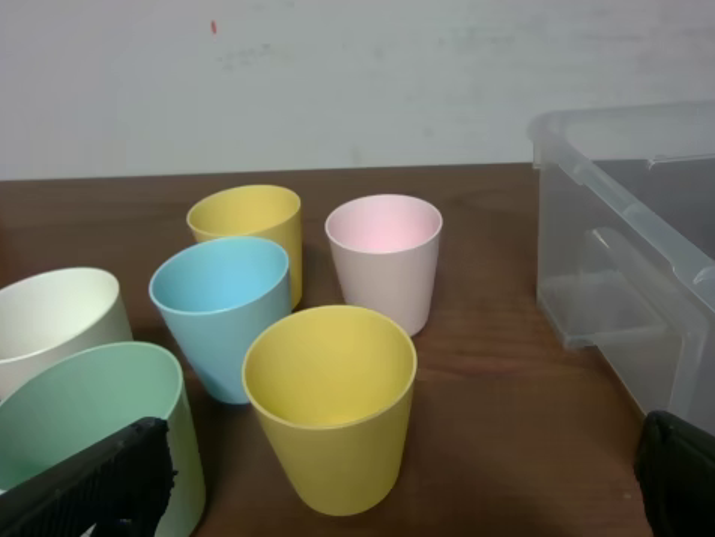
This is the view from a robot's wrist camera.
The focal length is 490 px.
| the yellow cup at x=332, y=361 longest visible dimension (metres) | 0.10 |
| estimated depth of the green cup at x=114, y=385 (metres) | 0.23 |
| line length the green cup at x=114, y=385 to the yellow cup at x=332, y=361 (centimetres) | 10 |
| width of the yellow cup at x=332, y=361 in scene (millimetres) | 68 |
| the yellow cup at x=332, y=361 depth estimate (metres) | 0.25 |
